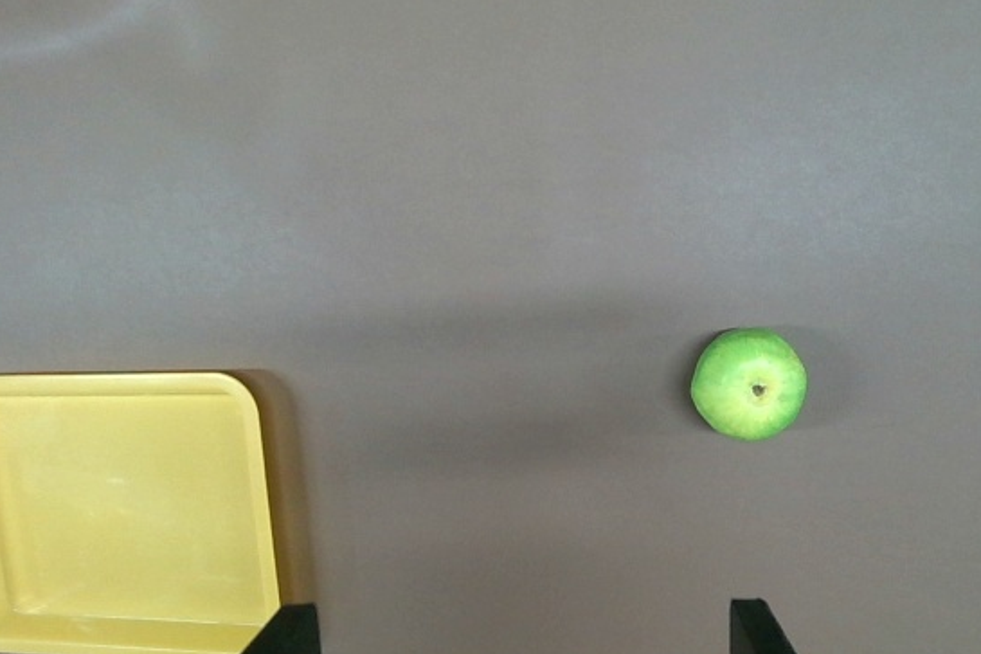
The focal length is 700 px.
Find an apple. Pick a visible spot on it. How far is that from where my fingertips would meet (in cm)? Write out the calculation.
Where the fingertips would meet: at (525, 613), depth ≈ 16.4 cm
Apple: at (749, 382), depth ≈ 45.6 cm
Ahead = object depth − fingertip depth = 45.6 − 16.4 = 29.2 cm
Right of the fingertips ≈ 12.7 cm
Down from the fingertips ≈ -4.5 cm
Straight-line distance = √(ahead² + right² + down²) = √(29.2² + 12.7² + (-4.5)²) = 32.2 cm
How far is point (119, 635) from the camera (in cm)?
63.9
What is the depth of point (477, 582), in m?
0.588
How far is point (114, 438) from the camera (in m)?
0.622
